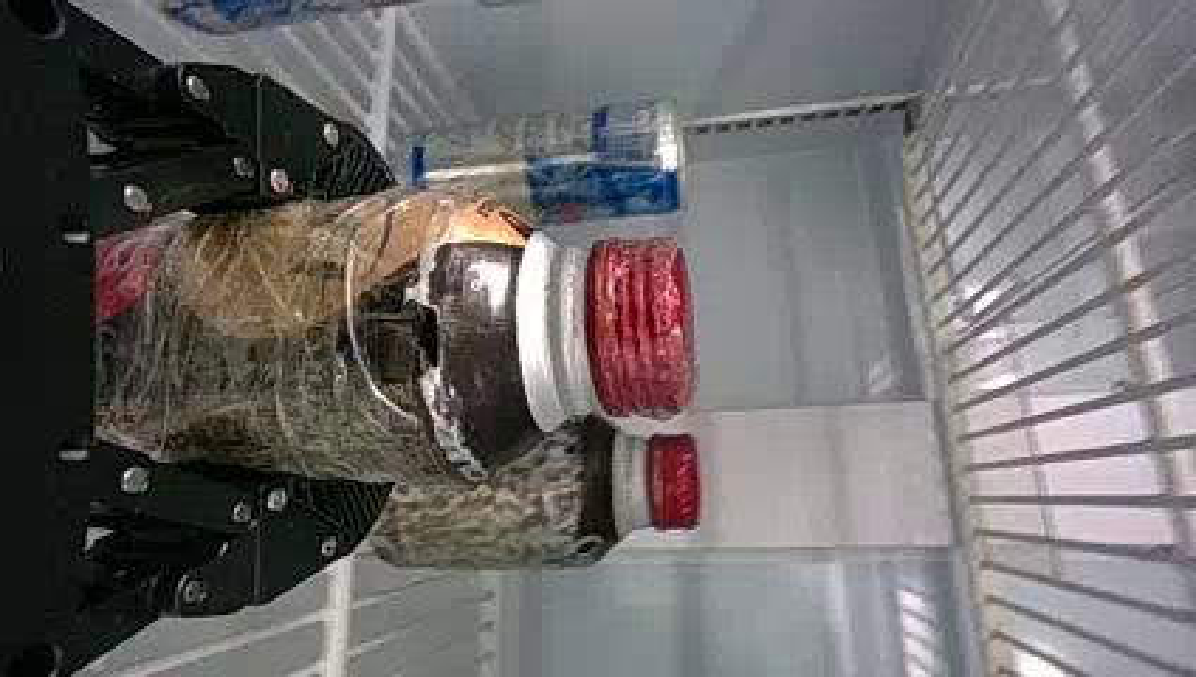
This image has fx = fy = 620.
Could you tell me how long the red cap @ column 636, row 275 is in the real world in centimeters? I'd guess 3.6 centimeters.
I'd like to know the width of the red cap @ column 636, row 275. (in centimeters) Something like 2.0 centimeters.
So how far is the red-capped bottle @ column 605, row 483 from the red cap @ column 636, row 275 in centimeters? Straight line: 12.4 centimeters.
